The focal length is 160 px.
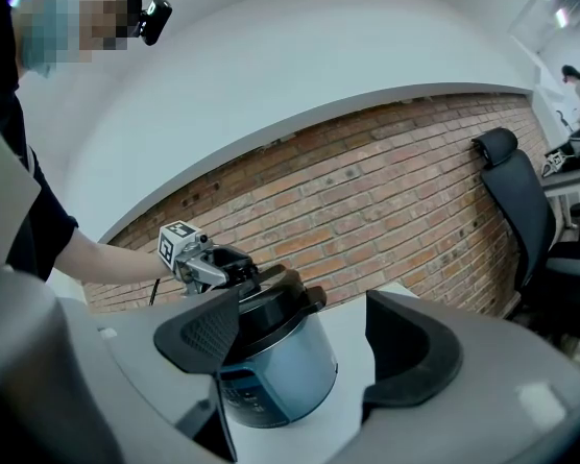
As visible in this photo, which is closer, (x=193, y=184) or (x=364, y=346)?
(x=364, y=346)

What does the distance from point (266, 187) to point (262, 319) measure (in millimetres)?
501

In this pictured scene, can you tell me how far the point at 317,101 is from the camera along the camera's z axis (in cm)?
42.3

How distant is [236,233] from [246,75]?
0.670 metres

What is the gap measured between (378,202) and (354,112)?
407 millimetres

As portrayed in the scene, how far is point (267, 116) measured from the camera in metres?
0.453

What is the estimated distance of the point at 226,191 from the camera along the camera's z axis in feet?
2.068

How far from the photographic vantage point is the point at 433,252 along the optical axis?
491mm

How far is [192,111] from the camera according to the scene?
20.05 inches

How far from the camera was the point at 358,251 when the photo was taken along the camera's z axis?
1.790ft

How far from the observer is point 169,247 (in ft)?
0.884

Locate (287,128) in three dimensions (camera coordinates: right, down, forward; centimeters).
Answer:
(-1.3, -37.2, 50.0)

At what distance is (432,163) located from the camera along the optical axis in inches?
18.87

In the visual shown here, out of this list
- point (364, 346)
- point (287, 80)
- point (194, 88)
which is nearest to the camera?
point (364, 346)

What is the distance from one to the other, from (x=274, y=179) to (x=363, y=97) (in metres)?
0.461

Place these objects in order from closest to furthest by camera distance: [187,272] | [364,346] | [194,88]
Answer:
[187,272] < [364,346] < [194,88]

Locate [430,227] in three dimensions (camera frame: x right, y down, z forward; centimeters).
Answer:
(55.0, -0.4, 49.2)

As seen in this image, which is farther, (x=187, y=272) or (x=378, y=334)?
(x=187, y=272)

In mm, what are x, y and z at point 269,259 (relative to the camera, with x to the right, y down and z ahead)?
(-78, 104, 602)

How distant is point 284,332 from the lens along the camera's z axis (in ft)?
0.655

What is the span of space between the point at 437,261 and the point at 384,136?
0.559 metres

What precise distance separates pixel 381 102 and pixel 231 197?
742 millimetres

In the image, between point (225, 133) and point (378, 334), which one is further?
point (225, 133)
